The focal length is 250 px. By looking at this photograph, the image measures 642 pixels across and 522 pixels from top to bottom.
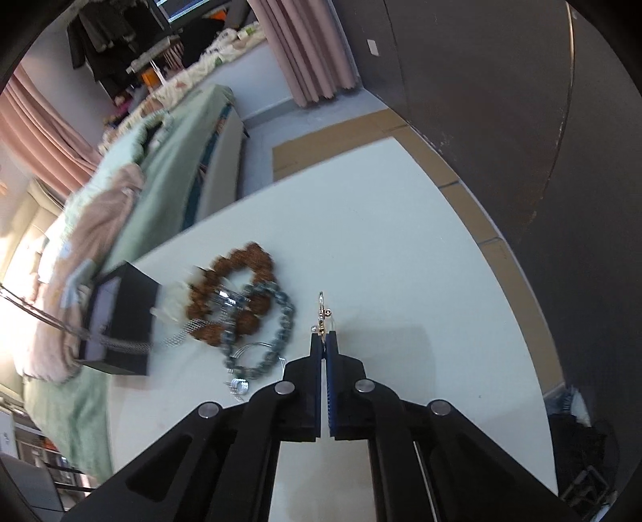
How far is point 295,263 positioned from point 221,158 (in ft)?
2.963

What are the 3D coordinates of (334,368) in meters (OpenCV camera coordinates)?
(0.005, 0.036, 0.090)

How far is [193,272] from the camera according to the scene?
0.620 feet

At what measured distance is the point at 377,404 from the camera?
0.229 ft

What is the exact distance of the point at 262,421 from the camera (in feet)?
0.202

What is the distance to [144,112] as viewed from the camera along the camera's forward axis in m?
1.093

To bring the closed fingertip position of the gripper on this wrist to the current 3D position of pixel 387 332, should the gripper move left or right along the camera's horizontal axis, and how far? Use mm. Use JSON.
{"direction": "right", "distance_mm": 41}

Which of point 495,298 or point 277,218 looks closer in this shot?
point 495,298

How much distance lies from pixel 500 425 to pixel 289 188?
10.92 inches

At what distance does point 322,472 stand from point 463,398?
0.323 ft

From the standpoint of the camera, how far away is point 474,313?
0.440 feet

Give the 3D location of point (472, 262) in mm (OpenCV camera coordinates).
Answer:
(105, -9, 149)

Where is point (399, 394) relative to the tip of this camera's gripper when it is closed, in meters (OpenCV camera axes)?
(0.046, 0.035, 0.001)

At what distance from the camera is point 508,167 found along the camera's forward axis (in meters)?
0.438

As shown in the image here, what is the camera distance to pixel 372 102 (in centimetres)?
116.3

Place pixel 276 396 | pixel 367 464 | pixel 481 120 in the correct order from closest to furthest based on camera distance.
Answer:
1. pixel 276 396
2. pixel 367 464
3. pixel 481 120

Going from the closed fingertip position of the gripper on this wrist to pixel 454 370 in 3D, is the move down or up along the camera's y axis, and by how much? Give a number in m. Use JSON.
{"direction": "down", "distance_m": 0.020}

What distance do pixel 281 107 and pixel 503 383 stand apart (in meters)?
1.789

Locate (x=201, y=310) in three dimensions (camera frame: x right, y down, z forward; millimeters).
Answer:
(-104, 31, 195)

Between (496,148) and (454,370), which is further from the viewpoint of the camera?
(496,148)

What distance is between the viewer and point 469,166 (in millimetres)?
631

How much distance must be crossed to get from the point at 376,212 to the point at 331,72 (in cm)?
153.5

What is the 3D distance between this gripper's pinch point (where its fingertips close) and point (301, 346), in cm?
4.4

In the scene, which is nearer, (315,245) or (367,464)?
(367,464)

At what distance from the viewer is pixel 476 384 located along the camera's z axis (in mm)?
114

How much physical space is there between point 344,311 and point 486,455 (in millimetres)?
133

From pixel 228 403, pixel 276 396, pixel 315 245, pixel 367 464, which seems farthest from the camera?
pixel 315 245
